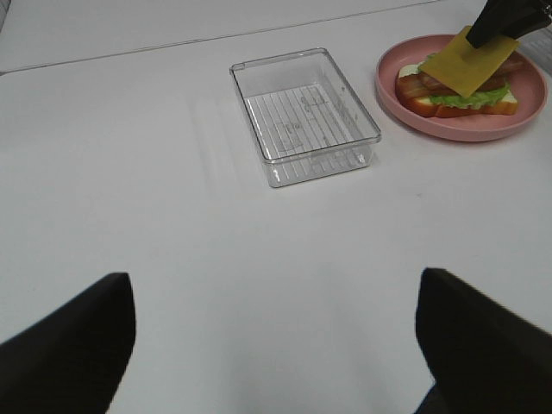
Which is the more distant of the spot at [128, 320] and the spot at [329, 401]?
(1) the spot at [128, 320]
(2) the spot at [329, 401]
2
Which is the more distant of the spot at [203, 256] and the spot at [312, 147]?
(1) the spot at [203, 256]
(2) the spot at [312, 147]
2
Which is the more distant of the spot at [507, 305] and the spot at [417, 191]?
(1) the spot at [507, 305]
(2) the spot at [417, 191]
2
